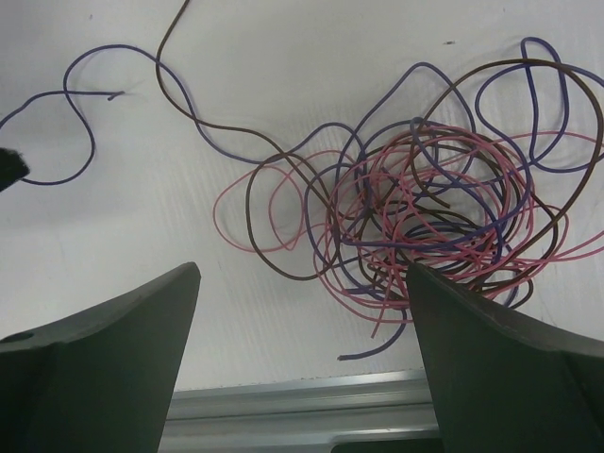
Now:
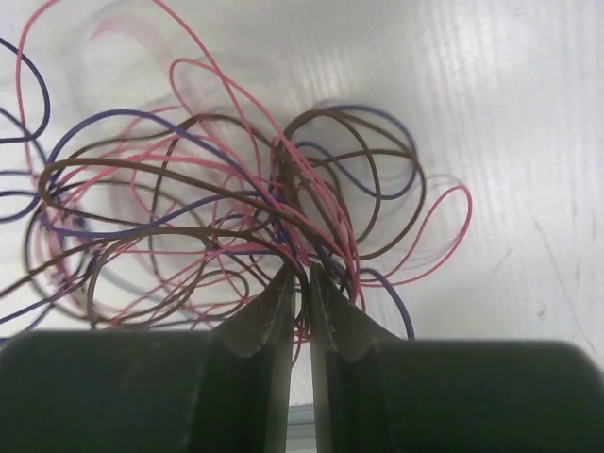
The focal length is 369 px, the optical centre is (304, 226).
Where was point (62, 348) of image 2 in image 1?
on the gripper
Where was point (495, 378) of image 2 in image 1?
on the gripper
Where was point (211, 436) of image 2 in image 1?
on the gripper
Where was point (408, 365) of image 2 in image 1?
on the gripper
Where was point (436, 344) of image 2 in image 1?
on the gripper
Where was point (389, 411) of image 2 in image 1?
on the gripper
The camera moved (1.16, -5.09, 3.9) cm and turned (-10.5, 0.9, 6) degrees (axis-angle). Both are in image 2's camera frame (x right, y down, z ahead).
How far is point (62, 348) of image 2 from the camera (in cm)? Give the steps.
In image 1: it moves with the camera, so can't triangulate
Estimated depth ~ 3.3 cm
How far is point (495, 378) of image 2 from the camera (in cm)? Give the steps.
In image 1: it moves with the camera, so can't triangulate
Estimated depth ~ 3.1 cm
